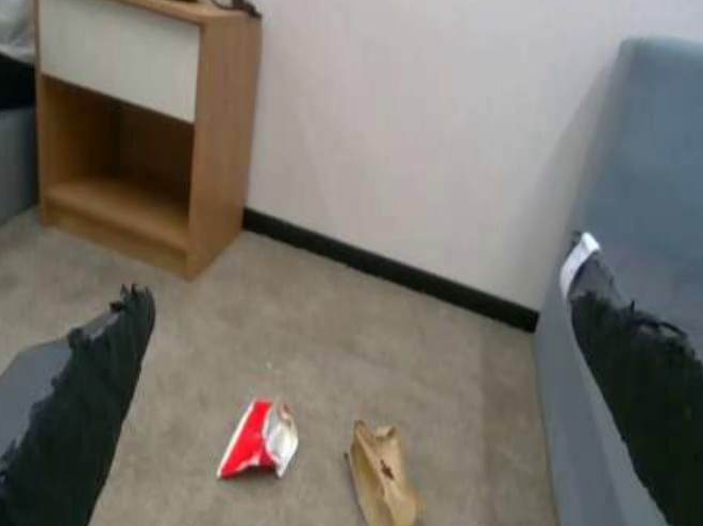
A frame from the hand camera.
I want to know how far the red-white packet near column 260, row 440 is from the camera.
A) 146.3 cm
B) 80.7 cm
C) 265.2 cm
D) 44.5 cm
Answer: B
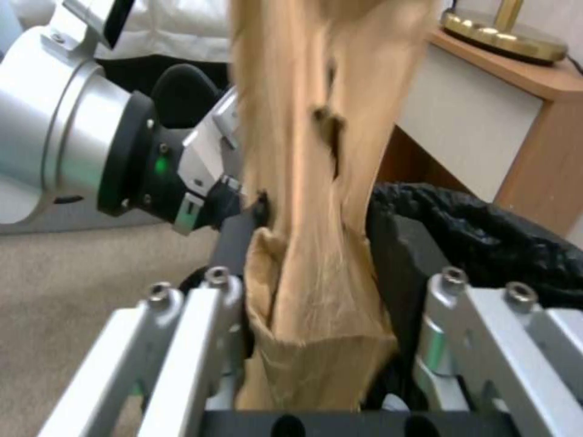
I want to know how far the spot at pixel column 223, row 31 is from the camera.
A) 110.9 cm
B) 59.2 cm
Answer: B
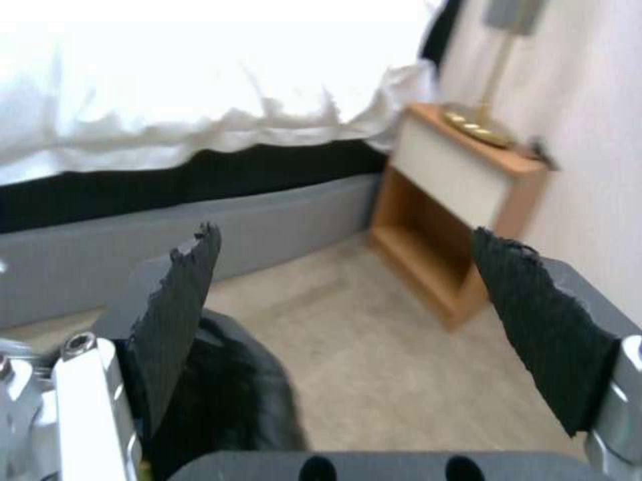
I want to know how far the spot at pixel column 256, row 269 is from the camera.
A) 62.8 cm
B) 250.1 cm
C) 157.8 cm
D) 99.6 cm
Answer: D
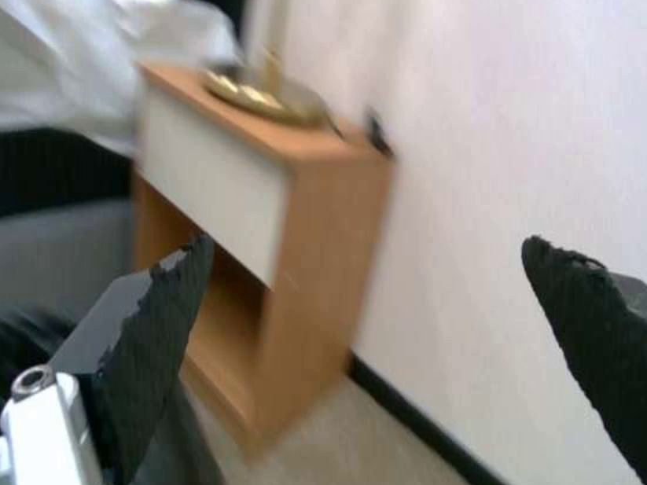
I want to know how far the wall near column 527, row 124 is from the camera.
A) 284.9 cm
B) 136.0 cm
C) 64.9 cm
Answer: C
